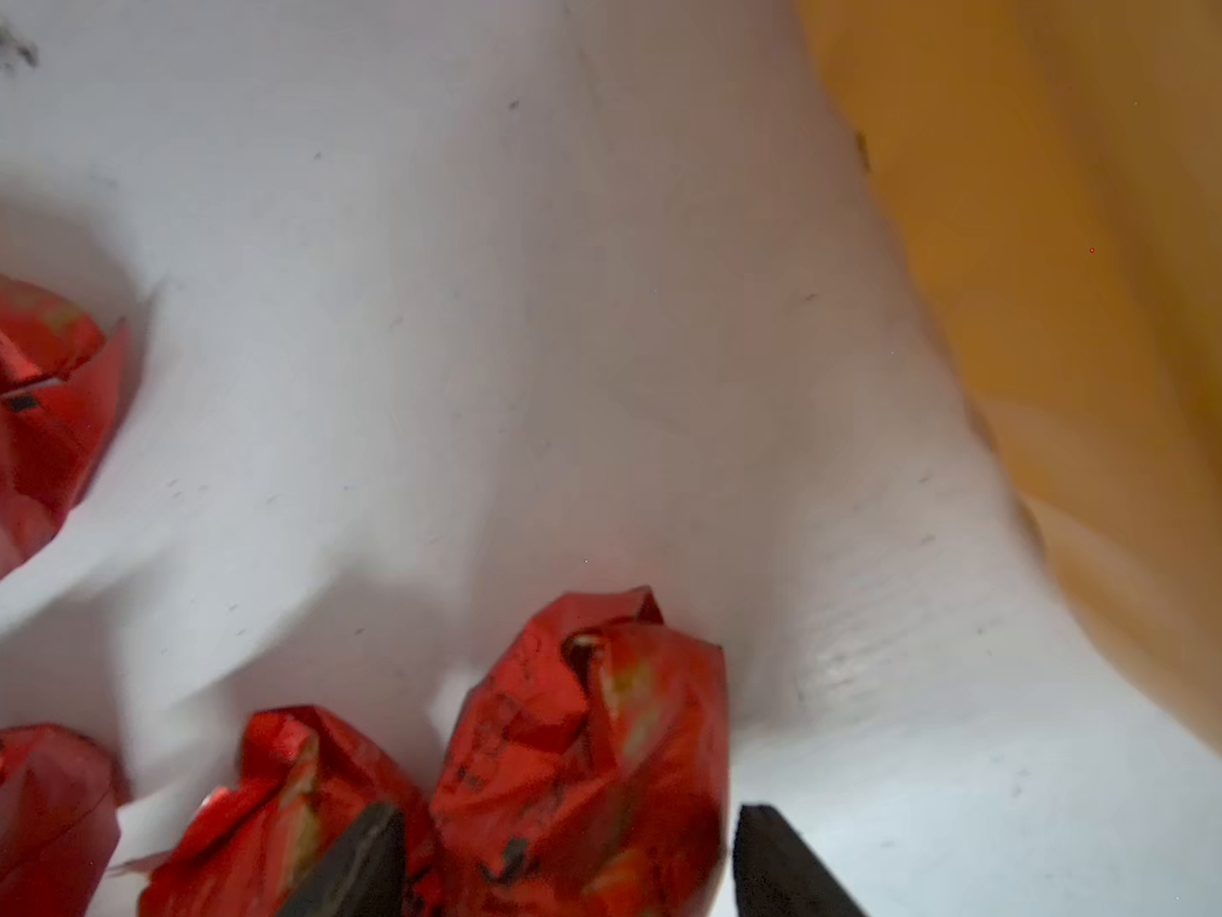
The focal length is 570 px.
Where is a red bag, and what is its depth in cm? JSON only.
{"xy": [578, 805], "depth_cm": 8.0}
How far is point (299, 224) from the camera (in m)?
0.106
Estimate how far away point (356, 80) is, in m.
0.100
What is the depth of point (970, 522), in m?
0.100
